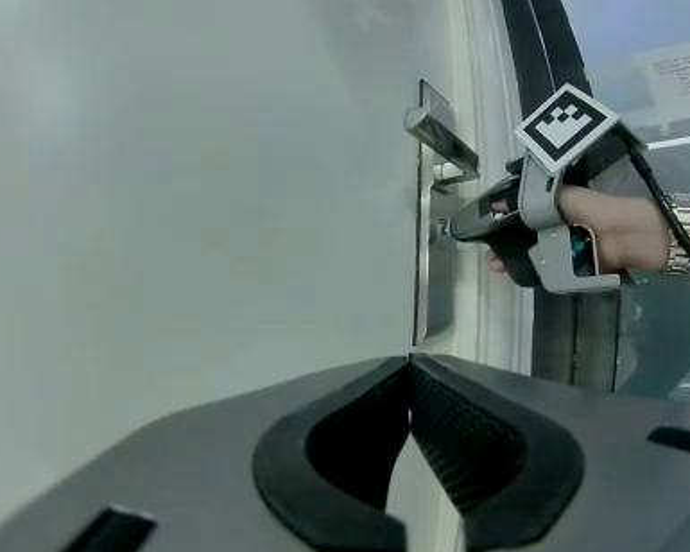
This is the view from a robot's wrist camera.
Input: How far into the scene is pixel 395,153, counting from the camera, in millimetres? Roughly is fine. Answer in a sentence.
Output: I'd say 259 millimeters.
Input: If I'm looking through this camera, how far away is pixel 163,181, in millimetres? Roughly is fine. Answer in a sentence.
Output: It's about 143 millimeters away.
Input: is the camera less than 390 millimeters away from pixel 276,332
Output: Yes
